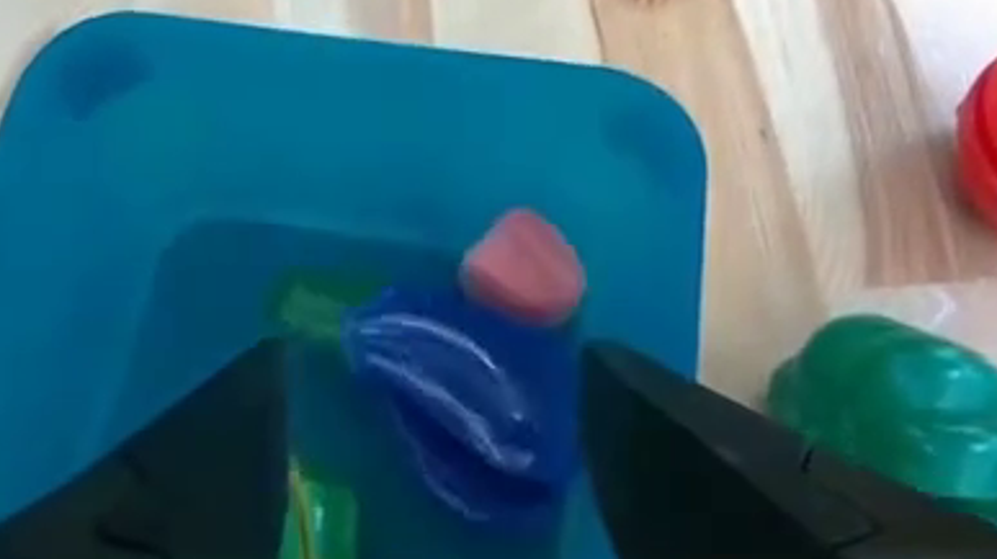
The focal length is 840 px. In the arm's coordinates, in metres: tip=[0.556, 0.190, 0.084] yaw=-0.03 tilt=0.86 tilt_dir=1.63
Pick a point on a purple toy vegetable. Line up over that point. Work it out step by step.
Purple toy vegetable: pixel (449, 400)
Where the gripper would land: (464, 487)
Gap right in the image ≈ -0.002 m
Gap up in the image ≈ 0.016 m
Image right, in the arm's axes = (cos(yaw), sin(yaw)) = (cos(-0.03), sin(-0.03)) = (1.000, -0.030)
Image up, in the arm's axes = (-sin(yaw), cos(yaw)) = (0.030, 1.000)
Move = gap right × image right + gap up × image up = -0.002 × (1.000, -0.030) + 0.016 × (0.030, 1.000) = (-0.002, 0.016) m
Goal = tip + move = (0.556, 0.190) + (-0.002, 0.016) = (0.554, 0.206) m
Distance to move = √((-0.002)² + 0.016²) = 0.016 m
Already lined up (within 0.02 m)? 0.016 < 0.02, so yes
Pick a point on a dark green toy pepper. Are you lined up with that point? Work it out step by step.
Dark green toy pepper: pixel (918, 413)
Where the gripper would land: (464, 487)
Gap right in the image ≈ 0.081 m
Gap up in the image ≈ 0.007 m
Image right, in the arm's axes = (cos(yaw), sin(yaw)) = (cos(-0.03), sin(-0.03)) = (1.000, -0.030)
Image up, in the arm's axes = (-sin(yaw), cos(yaw)) = (0.030, 1.000)
Move = gap right × image right + gap up × image up = 0.081 × (1.000, -0.030) + 0.007 × (0.030, 1.000) = (0.081, 0.005) m
Goal = tip + move = (0.556, 0.190) + (0.081, 0.005) = (0.637, 0.195) m
Distance to move = √(0.081² + 0.005²) = 0.081 m
Lined up (within 0.02 m)? 0.081 ≥ 0.02, so no
